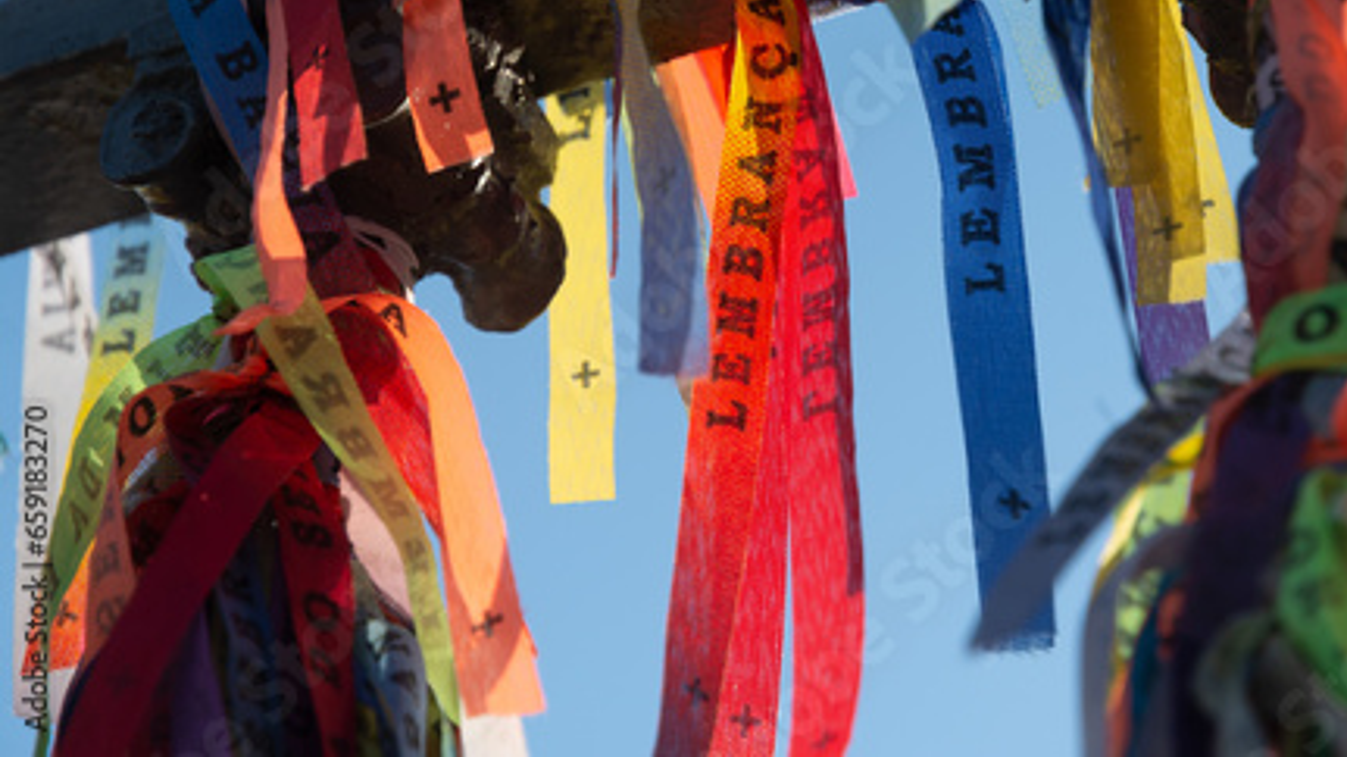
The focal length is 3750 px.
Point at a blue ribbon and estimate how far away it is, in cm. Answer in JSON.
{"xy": [989, 292], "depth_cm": 57.2}
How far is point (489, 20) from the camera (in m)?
0.645
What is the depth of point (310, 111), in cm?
61.1
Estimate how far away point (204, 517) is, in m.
0.574
